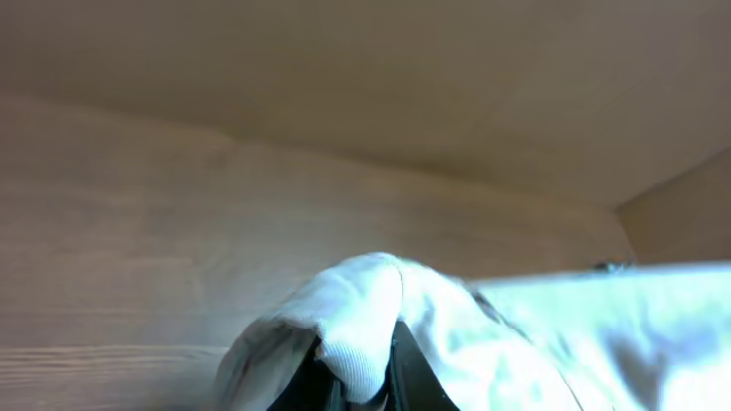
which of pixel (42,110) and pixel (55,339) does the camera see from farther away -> pixel (42,110)
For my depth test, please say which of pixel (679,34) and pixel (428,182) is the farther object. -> pixel (428,182)
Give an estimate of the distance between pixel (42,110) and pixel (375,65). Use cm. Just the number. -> 51.0
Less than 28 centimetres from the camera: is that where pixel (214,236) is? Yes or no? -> no
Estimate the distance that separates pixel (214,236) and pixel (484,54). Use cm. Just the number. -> 49.8
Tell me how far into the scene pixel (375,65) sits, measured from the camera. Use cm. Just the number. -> 55.5
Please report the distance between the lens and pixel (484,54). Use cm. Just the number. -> 55.1
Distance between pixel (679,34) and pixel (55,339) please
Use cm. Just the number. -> 94.0
